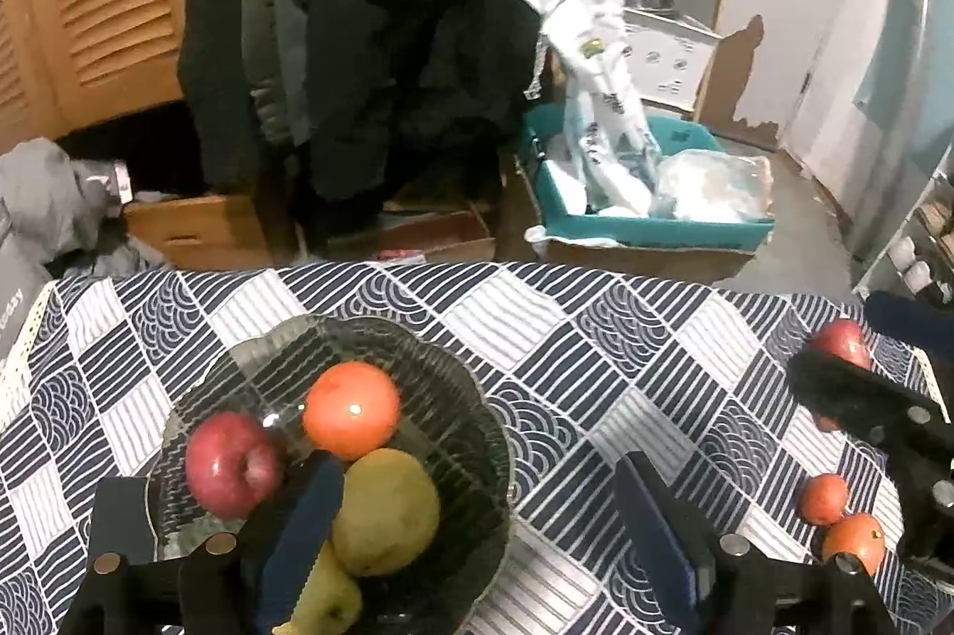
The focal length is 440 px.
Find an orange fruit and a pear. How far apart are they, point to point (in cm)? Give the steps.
Orange fruit: at (350, 416), depth ≈ 25.1 cm
Pear: at (386, 522), depth ≈ 21.0 cm
Offset across the image ≈ 5.7 cm
Depth offset = 25.1 − 21.0 = 4.1 cm
Distance = √(offset across the image² + depth offset²) = √(5.7² + 4.1²) = 7.0 cm
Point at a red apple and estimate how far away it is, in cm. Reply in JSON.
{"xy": [232, 454], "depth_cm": 22.8}
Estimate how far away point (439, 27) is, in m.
0.449
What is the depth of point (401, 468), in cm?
23.4
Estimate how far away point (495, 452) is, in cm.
25.4
